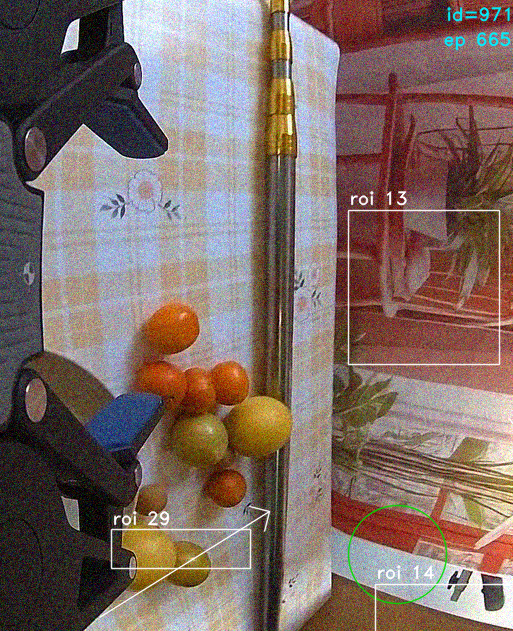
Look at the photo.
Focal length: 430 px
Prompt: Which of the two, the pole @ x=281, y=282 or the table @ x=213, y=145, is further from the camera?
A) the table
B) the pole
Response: B) the pole

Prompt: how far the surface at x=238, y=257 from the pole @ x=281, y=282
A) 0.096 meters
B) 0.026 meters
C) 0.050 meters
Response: C) 0.050 meters

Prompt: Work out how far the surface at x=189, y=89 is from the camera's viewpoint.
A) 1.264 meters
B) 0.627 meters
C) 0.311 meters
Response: C) 0.311 meters

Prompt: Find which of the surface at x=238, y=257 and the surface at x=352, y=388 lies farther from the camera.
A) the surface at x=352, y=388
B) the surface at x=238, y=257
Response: A) the surface at x=352, y=388

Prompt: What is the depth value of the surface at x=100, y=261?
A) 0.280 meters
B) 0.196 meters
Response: A) 0.280 meters

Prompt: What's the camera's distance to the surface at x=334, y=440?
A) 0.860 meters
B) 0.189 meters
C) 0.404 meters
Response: A) 0.860 meters

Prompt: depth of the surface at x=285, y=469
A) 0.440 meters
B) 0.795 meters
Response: A) 0.440 meters

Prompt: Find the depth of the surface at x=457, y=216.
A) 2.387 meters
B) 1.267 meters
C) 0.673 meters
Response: C) 0.673 meters

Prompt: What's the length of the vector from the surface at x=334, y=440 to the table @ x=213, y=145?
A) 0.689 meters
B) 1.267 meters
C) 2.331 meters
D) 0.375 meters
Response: A) 0.689 meters

